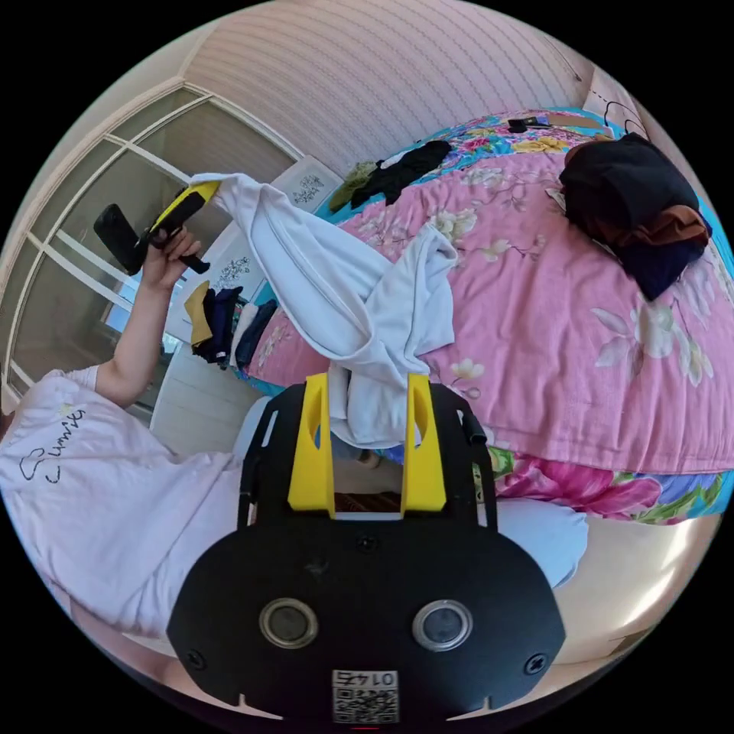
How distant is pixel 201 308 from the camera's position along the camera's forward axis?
2.839ft

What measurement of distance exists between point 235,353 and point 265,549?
3.852ft

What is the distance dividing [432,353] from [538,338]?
0.544 feet

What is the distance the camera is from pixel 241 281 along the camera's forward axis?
4.554 feet

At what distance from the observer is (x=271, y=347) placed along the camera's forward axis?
2.790 feet

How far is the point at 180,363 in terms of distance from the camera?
1324 mm

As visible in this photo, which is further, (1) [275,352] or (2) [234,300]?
(2) [234,300]

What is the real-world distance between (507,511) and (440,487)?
0.265m

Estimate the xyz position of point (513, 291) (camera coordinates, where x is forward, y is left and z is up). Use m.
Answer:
(0.285, -0.242, 0.134)

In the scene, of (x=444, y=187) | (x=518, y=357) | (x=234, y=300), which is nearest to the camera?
(x=518, y=357)

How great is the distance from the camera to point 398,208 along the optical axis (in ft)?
2.176

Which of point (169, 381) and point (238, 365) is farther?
point (169, 381)

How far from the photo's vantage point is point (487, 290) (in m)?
0.315

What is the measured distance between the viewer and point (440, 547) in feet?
0.137

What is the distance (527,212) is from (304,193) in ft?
6.759

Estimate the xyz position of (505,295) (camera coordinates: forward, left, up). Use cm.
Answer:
(29.4, -23.0, 12.9)

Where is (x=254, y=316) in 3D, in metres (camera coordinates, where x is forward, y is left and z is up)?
(1.039, 0.579, 0.307)

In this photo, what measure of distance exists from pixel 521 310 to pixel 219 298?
122.3 cm

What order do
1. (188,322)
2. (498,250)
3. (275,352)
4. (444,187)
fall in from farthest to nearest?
(188,322) > (275,352) > (444,187) > (498,250)

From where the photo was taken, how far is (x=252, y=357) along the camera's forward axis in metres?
1.010

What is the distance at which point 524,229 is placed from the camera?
0.305 meters

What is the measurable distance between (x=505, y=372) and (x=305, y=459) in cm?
28.9

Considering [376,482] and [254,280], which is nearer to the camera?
[376,482]
